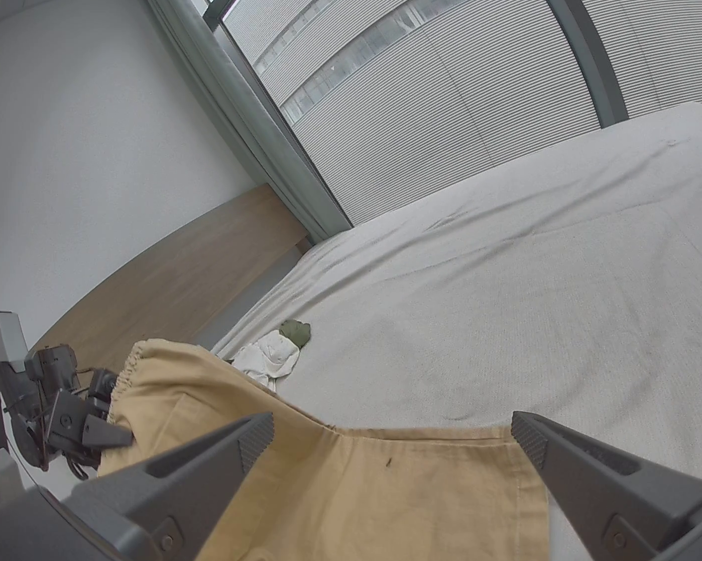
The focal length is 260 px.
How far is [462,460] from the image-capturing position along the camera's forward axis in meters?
0.170

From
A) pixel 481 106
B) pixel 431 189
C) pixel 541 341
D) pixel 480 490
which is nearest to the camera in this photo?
pixel 480 490

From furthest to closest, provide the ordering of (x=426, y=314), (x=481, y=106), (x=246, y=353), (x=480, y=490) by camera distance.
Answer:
1. (x=481, y=106)
2. (x=246, y=353)
3. (x=426, y=314)
4. (x=480, y=490)

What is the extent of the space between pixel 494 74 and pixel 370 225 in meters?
0.841

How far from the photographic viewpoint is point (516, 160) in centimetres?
76.2

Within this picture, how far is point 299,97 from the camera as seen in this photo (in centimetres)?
120.7

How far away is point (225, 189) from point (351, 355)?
129.9 cm

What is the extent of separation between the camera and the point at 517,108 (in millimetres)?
802

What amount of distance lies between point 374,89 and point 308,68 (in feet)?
1.253

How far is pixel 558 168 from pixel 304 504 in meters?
0.820

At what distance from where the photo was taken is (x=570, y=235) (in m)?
0.293

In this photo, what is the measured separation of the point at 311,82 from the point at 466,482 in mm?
1550

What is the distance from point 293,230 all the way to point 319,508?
1.391m

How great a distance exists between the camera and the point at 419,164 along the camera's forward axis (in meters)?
1.128

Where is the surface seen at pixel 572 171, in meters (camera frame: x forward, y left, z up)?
(0.441, -0.504, 0.263)

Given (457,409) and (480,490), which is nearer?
(480,490)

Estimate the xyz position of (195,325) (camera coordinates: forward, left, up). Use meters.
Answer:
(0.976, 0.634, -0.174)

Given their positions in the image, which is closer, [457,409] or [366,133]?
[457,409]

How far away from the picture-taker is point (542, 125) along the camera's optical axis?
78.3cm

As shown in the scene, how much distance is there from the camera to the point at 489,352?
0.242m

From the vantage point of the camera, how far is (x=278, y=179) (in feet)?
4.434

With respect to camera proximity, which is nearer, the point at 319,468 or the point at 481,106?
the point at 319,468

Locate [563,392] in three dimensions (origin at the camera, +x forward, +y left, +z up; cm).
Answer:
(15.6, -17.0, -9.2)
